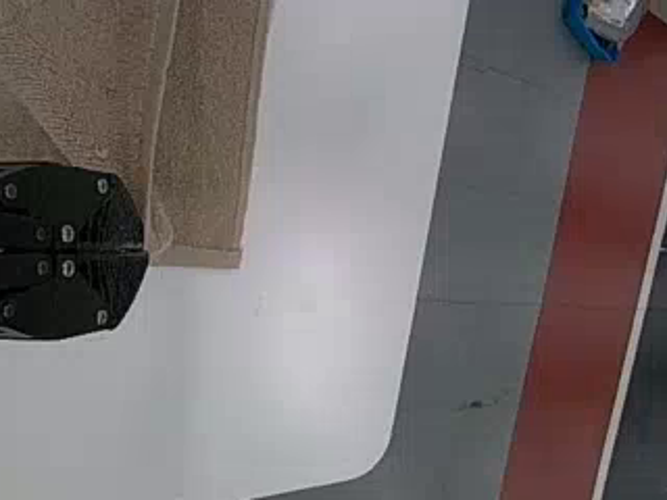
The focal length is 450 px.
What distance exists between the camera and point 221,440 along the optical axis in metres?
0.338

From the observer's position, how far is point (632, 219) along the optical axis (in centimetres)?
226.3

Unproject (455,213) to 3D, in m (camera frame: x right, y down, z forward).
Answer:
(0.412, -0.125, 1.580)

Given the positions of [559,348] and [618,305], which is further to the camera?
[618,305]

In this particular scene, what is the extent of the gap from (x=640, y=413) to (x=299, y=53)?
3101 millimetres

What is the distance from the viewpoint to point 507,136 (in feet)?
5.480

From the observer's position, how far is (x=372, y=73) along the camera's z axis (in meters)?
0.359

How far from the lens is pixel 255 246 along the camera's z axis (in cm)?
32.8

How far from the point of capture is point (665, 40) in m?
2.170

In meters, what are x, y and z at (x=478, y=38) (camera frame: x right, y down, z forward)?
(0.472, -0.695, 1.515)

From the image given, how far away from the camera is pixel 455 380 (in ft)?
5.653

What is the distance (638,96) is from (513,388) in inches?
55.80

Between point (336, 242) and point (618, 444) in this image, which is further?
point (618, 444)

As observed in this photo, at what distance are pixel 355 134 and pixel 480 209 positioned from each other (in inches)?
54.49

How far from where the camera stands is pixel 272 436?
1.188ft

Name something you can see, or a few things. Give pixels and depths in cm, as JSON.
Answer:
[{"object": "towel", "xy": [205, 134], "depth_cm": 26.8}]

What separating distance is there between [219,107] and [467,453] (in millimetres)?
1905

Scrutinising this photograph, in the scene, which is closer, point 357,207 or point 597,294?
point 357,207
